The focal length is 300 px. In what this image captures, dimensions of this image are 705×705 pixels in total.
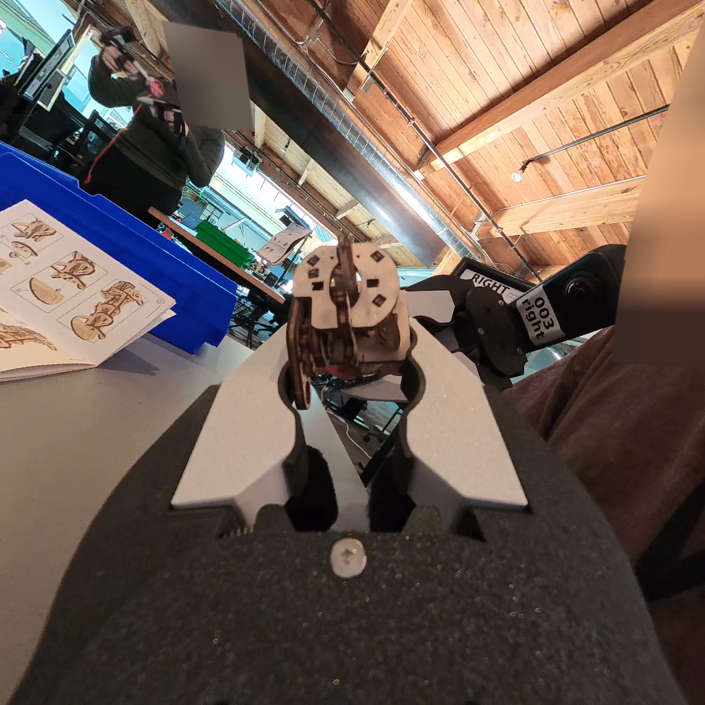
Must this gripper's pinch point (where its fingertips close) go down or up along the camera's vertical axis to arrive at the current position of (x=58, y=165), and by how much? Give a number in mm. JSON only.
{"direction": "up", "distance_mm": 1019}

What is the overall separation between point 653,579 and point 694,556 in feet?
0.103

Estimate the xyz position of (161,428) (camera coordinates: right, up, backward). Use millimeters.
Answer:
(-153, -61, -237)

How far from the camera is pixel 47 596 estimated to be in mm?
113

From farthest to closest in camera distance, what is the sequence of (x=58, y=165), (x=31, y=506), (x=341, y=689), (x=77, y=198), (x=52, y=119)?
(x=52, y=119), (x=58, y=165), (x=77, y=198), (x=31, y=506), (x=341, y=689)

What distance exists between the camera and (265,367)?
0.101 m

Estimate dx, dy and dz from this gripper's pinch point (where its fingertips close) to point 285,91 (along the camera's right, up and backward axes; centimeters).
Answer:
(-78.6, 306.1, -333.4)

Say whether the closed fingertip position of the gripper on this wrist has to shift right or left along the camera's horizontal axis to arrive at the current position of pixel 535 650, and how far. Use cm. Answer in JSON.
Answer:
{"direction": "right", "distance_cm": 2.5}

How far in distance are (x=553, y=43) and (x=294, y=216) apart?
92.44 inches

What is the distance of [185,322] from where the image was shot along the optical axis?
39.2 centimetres

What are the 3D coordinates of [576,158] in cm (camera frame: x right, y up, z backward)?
(216.3, 187.5, -285.8)

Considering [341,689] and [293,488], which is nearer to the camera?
[341,689]

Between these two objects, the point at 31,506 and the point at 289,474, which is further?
the point at 31,506

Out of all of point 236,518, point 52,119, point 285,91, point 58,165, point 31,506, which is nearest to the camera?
point 236,518

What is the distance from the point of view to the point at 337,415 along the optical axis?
10.502 ft

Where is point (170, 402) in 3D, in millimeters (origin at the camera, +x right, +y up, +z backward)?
(-171, -47, -277)

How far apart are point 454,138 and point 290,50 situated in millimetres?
1916

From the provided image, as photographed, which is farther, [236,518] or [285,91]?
[285,91]

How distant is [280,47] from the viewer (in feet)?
9.582

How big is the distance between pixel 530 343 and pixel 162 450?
0.246m

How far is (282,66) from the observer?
3046 millimetres

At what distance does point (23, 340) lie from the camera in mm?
216

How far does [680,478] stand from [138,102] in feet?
6.579

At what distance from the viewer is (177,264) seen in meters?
0.363

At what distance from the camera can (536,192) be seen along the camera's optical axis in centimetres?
351.3

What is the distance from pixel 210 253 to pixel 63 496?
1591mm

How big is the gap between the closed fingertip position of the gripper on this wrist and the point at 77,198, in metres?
0.367
